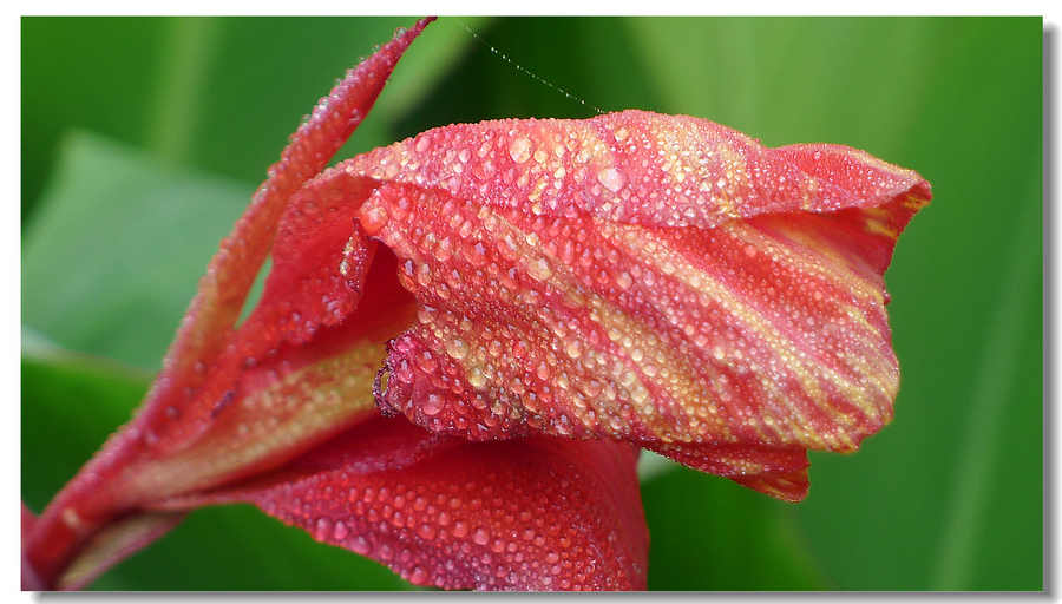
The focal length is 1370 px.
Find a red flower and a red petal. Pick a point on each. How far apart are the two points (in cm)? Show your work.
Red flower: at (505, 346), depth ≈ 10.5 cm
Red petal: at (640, 286), depth ≈ 10.3 cm
Difference in the image plane ≈ 1.1 cm
Depth difference = 10.5 - 10.3 = 0.2 cm
Straight-line distance = √(difference in the image plane² + depth difference²) = √(1.1² + 0.2²) = 1.1 cm
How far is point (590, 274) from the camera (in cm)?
10.3
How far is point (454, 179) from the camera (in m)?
0.10
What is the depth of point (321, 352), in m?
0.12
